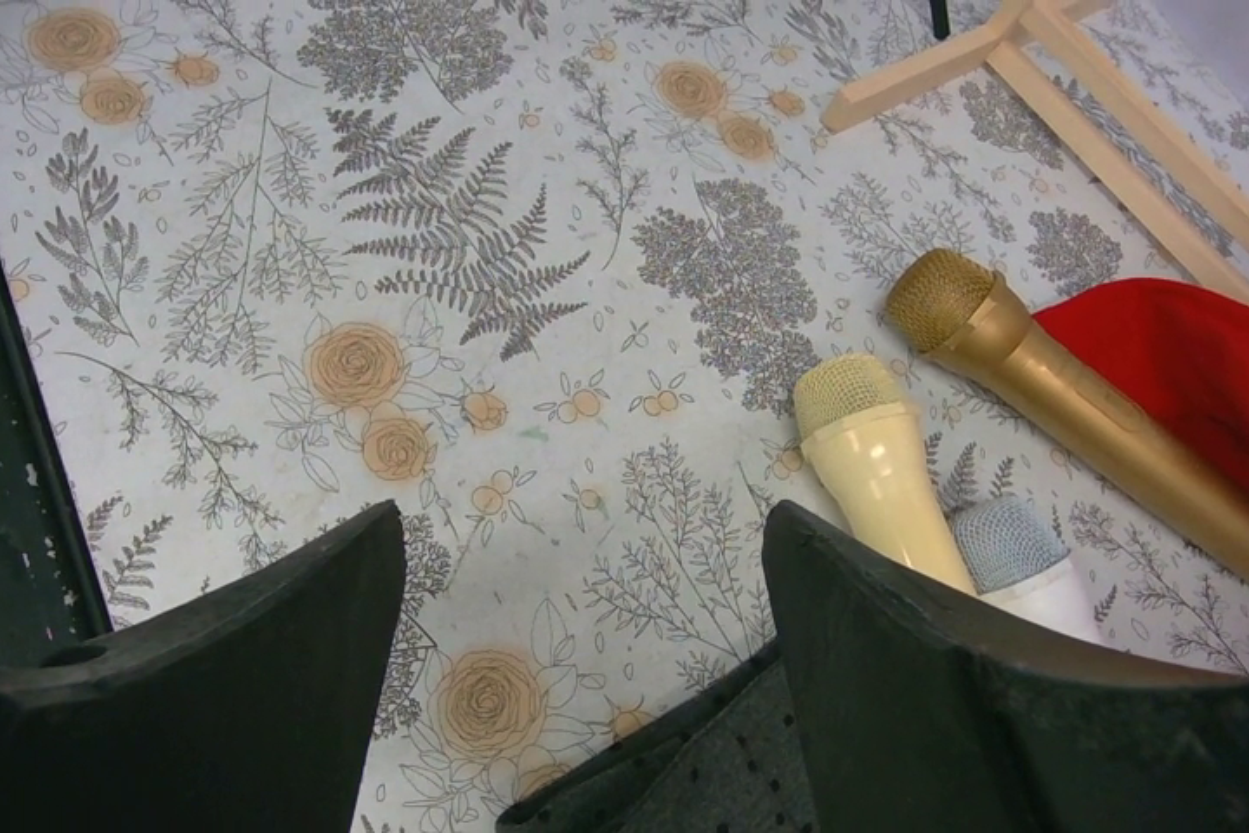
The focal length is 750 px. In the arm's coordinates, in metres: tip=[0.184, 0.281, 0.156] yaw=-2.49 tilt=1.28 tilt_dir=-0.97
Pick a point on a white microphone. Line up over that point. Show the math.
White microphone: at (863, 450)
Going straight down, the gripper lands at: (522, 626)
Error right in the image ~ 0.128 m
Error up in the image ~ 0.065 m
Image right, in the arm's axes = (cos(yaw), sin(yaw)) = (cos(-2.49), sin(-2.49)) = (-0.795, -0.606)
Image up, in the arm's axes = (-sin(yaw), cos(yaw)) = (0.606, -0.795)
Move = error right * image right + error up * image up = 0.128 * (-0.795, -0.606) + 0.065 * (0.606, -0.795) = (-0.062, -0.129) m
Target = tip + move = (0.184, 0.281) + (-0.062, -0.129) = (0.122, 0.152) m
Distance to move = sqrt((-0.062)**2 + (-0.129)**2) = 0.143 m
Lined up before moving (within 0.02 m)? 0.143 >= 0.02, so no
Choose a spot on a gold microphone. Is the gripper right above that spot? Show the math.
Gold microphone: at (954, 311)
Going straight down, the gripper lands at: (522, 626)
Error right in the image ~ 0.182 m
Error up in the image ~ 0.134 m
Image right, in the arm's axes = (cos(yaw), sin(yaw)) = (cos(-2.49), sin(-2.49)) = (-0.795, -0.606)
Image up, in the arm's axes = (-sin(yaw), cos(yaw)) = (0.606, -0.795)
Move = error right * image right + error up * image up = 0.182 * (-0.795, -0.606) + 0.134 * (0.606, -0.795) = (-0.063, -0.217) m
Target = tip + move = (0.184, 0.281) + (-0.063, -0.217) = (0.121, 0.064) m
Distance to move = sqrt((-0.063)**2 + (-0.217)**2) = 0.226 m
Lined up (within 0.02 m)? 0.226 >= 0.02, so no
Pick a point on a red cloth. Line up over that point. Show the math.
Red cloth: at (1209, 363)
Going straight down, the gripper lands at: (522, 626)
Error right in the image ~ 0.313 m
Error up in the image ~ 0.121 m
Image right, in the arm's axes = (cos(yaw), sin(yaw)) = (cos(-2.49), sin(-2.49)) = (-0.795, -0.606)
Image up, in the arm's axes = (-sin(yaw), cos(yaw)) = (0.606, -0.795)
Move = error right * image right + error up * image up = 0.313 * (-0.795, -0.606) + 0.121 * (0.606, -0.795) = (-0.176, -0.286) m
Target = tip + move = (0.184, 0.281) + (-0.176, -0.286) = (0.008, -0.005) m
Distance to move = sqrt((-0.176)**2 + (-0.286)**2) = 0.336 m
Lined up before moving (within 0.02 m)? 0.336 >= 0.02, so no
